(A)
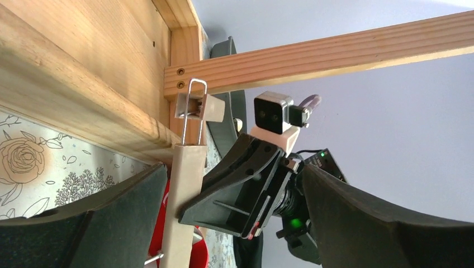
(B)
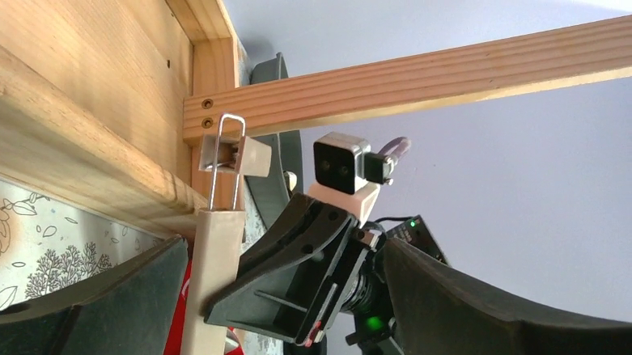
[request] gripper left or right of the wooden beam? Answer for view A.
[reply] Left.
